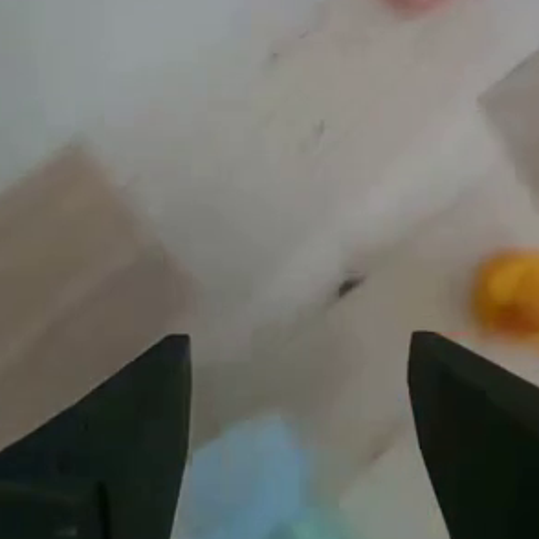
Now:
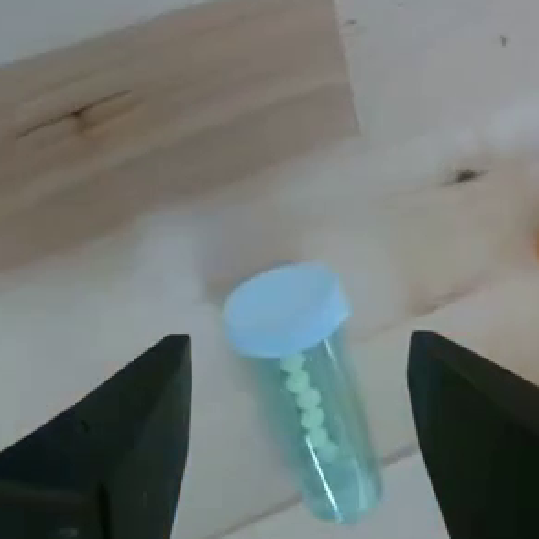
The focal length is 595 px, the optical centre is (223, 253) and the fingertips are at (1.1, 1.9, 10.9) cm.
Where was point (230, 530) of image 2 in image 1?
out of view
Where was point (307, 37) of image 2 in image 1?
[89, 218]
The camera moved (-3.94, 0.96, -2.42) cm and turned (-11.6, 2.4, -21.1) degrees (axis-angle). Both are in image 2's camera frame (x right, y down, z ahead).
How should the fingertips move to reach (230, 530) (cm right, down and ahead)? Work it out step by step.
Match in image 1: out of view, so can't triangulate
Depth by eye ≈ 16.6 cm
Right of the camera = (x - centre x) × depth / focal length = (230 - 223) × 16.6 / 595 = 0.2 cm
Down from the camera = (y - centre y) × depth / focal length = (530 - 253) × 16.6 / 595 = 7.7 cm
From the fingertips = (right, down, depth) - fingertips = (0.2, 7.7, 16.6) - (1.1, 1.9, 10.9) = (-0.9, 5.8, 5.7) cm
Between the fingers? no
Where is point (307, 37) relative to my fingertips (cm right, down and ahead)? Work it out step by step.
Match in image 1: (89, 218)
Lens distortion: small
Corrected for the turn = (89, 218) rotated by (11.6, -2.4, 21.1) degrees = (102, 42)
Disparity in x = 102 - 307 = -205 px
Pixels from centre = 102 - 223 = -121 px
Depth = (focal length × move right - pixels from centre × move ahead) / disparity = (595 × (-3.94) - (-121) × (-2.42)) / (-205) = (-2344.3 - 292.82) / (-205) = -2637.12 / (-205) = 12.9 cm
Right of the camera = (x - centre x) × depth / focal length = (307 - 223) × 12.9 / 595 = 1.8 cm
Down from the camera = (y - centre y) × depth / focal length = (37 - 253) × 12.9 / 595 = -4.7 cm
From the fingertips = (right, down, depth) - fingertips = (1.8, -4.7, 12.9) - (1.1, 1.9, 10.9) = (0.7, -6.6, 2.0) cm
Between the fingers? no
